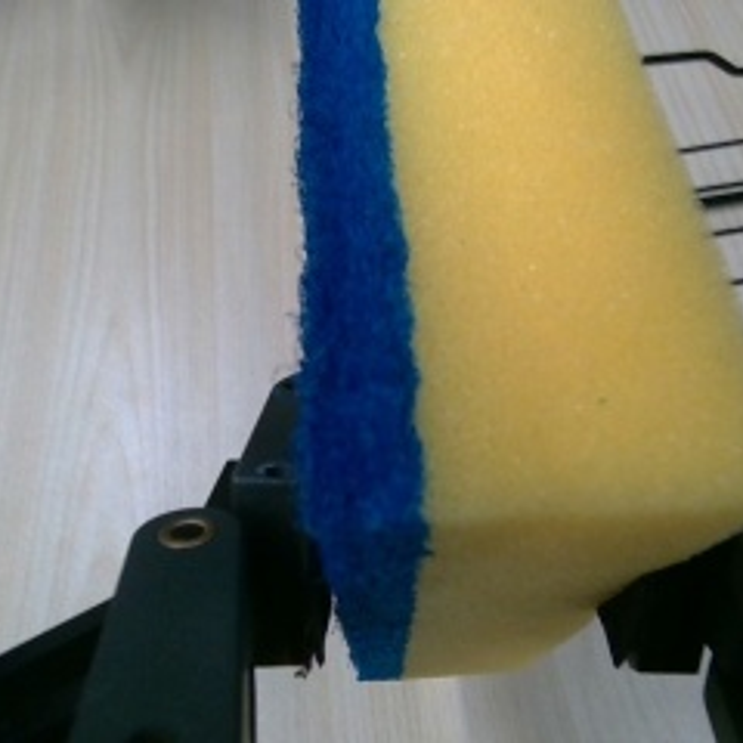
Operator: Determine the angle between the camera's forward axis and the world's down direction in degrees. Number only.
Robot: 26
